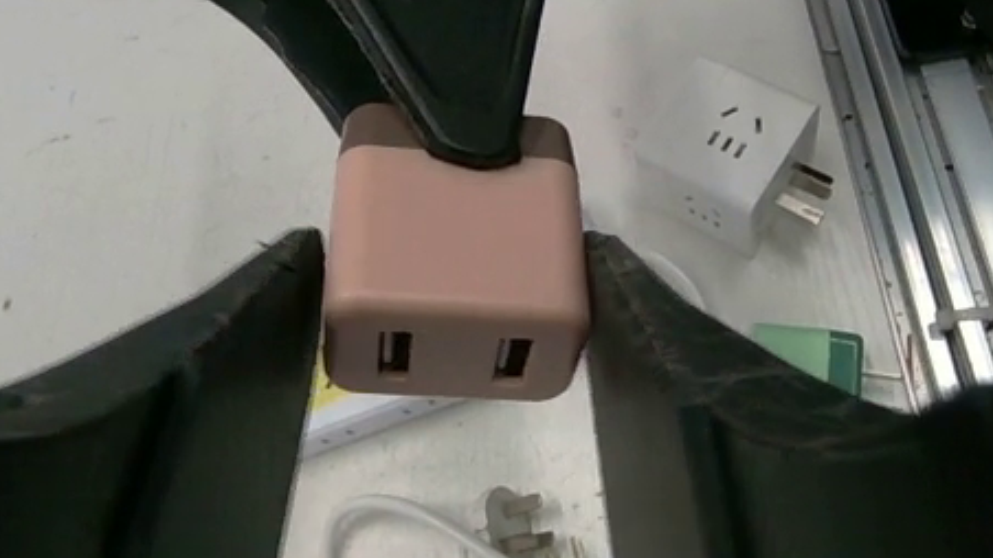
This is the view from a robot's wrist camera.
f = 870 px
(1) Which is nearer to bumping into the top border of the picture: the white adapter at (723, 152) or the brown plug at (455, 266)?
Solution: the white adapter
(2) If the items were listed from top to bottom as they appear in the image, would the brown plug at (455, 266) come after the white adapter at (723, 152)?
Solution: yes
(3) Split the photo with one vertical cut so the brown plug at (455, 266) and the white adapter at (723, 152) land in different parts: is the white adapter at (723, 152) in the right or left part?
Solution: right
(4) Does nudging the brown plug at (455, 266) on its left side, as the camera sees it, move it farther or closer, relative to the white adapter at (723, 152)?
Solution: closer
(5) If depth is the z coordinate along the optical axis, pointing away from the lens, is the depth of the white adapter at (723, 152) lower than that of the brown plug at (455, 266)?
Solution: no
(6) A helper must lay a rope straight from the camera to one object. Which requires the shortest rope, the white adapter at (723, 152) or the brown plug at (455, 266)?
Solution: the brown plug
